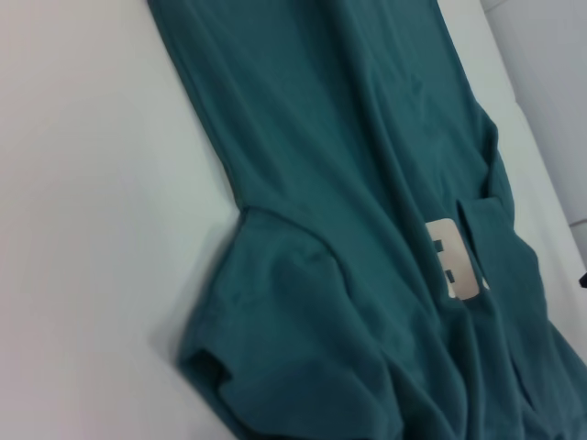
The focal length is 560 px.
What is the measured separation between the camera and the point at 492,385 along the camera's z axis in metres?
0.346

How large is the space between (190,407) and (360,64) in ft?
0.801

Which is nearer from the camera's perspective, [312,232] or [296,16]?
[312,232]

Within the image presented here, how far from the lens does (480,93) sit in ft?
2.280

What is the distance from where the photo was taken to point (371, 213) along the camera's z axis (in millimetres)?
322

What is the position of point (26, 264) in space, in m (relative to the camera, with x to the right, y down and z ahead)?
(-0.073, 0.011, 0.159)

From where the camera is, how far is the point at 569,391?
0.466 metres

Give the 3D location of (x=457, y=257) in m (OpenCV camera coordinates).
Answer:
(0.109, 0.021, 0.361)

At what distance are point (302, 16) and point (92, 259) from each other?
0.240 metres

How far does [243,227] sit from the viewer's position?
0.235 meters

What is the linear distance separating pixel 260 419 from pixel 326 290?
0.210 feet

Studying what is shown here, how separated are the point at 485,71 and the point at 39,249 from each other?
2.395 ft

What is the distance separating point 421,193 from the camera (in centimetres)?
36.0

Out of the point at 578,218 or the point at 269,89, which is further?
the point at 578,218

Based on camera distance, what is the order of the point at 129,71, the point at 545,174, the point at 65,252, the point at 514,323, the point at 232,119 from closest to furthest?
the point at 65,252 → the point at 129,71 → the point at 232,119 → the point at 514,323 → the point at 545,174

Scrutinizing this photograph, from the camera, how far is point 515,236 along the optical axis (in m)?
0.501

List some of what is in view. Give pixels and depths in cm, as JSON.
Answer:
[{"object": "blue shirt", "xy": [367, 228], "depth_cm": 31.8}, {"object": "letters", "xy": [451, 259], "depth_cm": 36.1}]

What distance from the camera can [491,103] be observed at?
0.719 m
